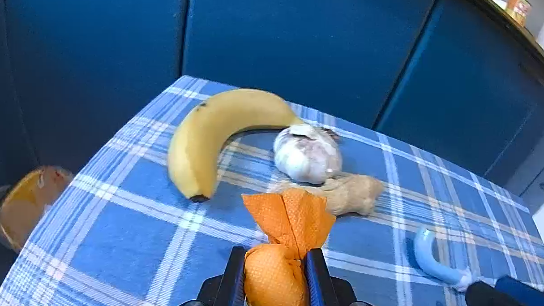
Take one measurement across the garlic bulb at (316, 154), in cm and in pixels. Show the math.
Real span ≈ 5.0 cm
Edges: (275, 154), (340, 154)
Span in pixels = 340 - 275 = 65 px
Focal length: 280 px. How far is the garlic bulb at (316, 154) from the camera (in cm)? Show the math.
Depth = focal length · real span / span in pixels = 280 · 5.0 / 65 = 21.5 cm
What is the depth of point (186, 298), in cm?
13.6
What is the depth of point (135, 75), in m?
0.392
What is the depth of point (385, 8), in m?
0.351
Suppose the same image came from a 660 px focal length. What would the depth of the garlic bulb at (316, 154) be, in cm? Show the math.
Depth = focal length · real span / span in pixels = 660 · 5.0 / 65 = 50.8 cm
